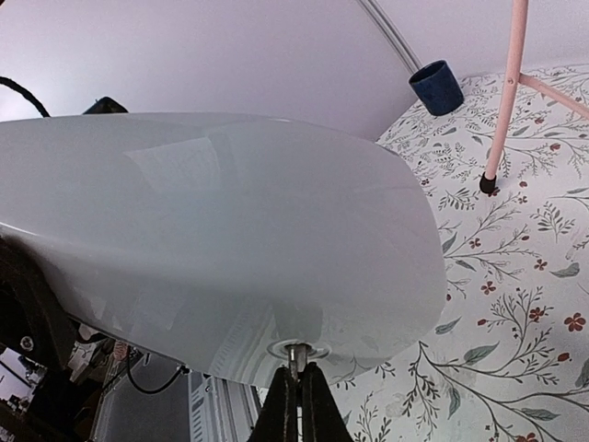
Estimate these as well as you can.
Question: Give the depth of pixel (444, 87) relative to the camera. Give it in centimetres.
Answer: Pixel (444, 87) sits about 50.9 centimetres away.

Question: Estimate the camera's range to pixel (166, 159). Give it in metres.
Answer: Looks like 0.086 metres.

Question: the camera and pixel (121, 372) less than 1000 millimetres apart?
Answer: yes

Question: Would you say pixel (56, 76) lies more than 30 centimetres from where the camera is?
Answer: yes

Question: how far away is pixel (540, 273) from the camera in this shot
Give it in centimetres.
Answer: Roughly 21.5 centimetres.

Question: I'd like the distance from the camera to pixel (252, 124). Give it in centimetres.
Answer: It's roughly 10.7 centimetres from the lens.

